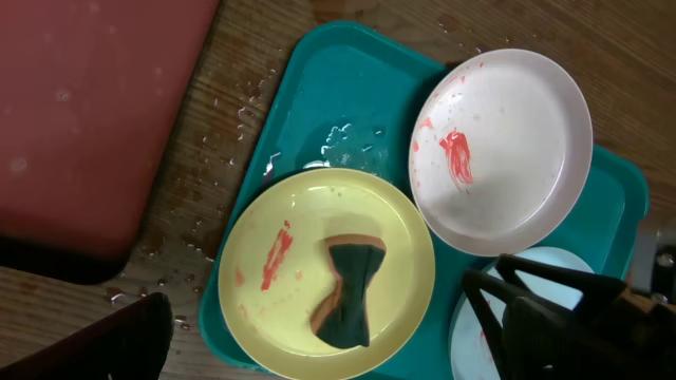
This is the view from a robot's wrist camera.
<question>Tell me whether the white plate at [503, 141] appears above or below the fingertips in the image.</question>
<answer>above</answer>
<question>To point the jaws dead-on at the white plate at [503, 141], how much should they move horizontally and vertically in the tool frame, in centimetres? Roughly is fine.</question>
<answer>16 cm right, 3 cm down</answer>
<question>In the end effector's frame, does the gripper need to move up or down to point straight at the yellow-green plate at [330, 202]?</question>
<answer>down</answer>
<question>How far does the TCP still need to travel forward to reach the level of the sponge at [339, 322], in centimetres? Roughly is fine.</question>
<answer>approximately 14 cm</answer>
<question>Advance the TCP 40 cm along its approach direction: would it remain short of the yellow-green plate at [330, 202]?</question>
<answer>nope</answer>
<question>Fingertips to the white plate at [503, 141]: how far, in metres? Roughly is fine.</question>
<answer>approximately 0.29 m</answer>
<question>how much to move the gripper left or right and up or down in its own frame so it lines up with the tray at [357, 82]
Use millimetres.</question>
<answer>16 mm right, 25 mm up</answer>
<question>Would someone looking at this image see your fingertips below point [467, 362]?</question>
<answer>nope</answer>
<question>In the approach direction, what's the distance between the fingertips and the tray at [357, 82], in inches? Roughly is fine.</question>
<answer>approximately 9 in</answer>
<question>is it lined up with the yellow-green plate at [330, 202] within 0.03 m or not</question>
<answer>nope</answer>
